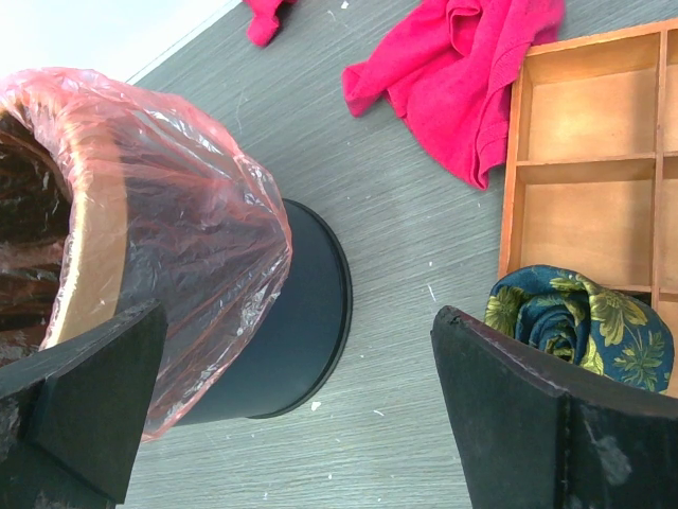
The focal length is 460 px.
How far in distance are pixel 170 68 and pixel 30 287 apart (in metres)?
0.412

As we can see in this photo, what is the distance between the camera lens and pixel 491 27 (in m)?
0.352

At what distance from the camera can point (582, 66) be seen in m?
0.352

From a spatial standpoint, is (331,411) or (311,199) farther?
(311,199)

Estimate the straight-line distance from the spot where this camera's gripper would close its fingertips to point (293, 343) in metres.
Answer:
0.233

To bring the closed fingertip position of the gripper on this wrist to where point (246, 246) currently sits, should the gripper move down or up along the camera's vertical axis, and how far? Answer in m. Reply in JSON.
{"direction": "up", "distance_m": 0.025}

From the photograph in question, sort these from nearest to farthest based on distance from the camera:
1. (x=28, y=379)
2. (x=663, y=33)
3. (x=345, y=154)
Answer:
(x=28, y=379) → (x=663, y=33) → (x=345, y=154)

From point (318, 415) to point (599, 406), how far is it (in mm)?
386

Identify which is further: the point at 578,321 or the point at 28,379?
the point at 578,321

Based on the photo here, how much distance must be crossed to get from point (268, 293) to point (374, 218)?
0.180 m

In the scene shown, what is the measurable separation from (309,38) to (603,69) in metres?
0.303

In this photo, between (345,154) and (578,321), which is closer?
(578,321)

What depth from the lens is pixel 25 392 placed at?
0.243 ft

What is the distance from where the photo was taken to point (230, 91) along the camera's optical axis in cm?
57.2

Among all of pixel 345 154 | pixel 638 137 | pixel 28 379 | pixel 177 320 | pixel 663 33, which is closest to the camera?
pixel 28 379

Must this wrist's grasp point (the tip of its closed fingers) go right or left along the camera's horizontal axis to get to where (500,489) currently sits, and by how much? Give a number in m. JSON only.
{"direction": "right", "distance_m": 0.049}

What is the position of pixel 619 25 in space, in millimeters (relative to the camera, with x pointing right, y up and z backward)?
(213, 174, -365)

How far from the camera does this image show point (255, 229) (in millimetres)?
279

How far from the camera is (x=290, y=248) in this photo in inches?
11.42

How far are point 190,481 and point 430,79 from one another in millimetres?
478

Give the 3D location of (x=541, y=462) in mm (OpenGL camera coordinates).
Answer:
(36, -38, -85)

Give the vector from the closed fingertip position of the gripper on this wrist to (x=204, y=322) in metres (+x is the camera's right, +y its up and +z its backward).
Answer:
(-0.065, -0.020, -0.114)

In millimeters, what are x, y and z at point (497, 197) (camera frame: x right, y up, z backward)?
(129, 46, -386)

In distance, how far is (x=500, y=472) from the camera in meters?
0.102

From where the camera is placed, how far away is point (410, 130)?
0.436 metres

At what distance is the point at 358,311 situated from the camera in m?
0.429

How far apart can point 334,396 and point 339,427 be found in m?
0.028
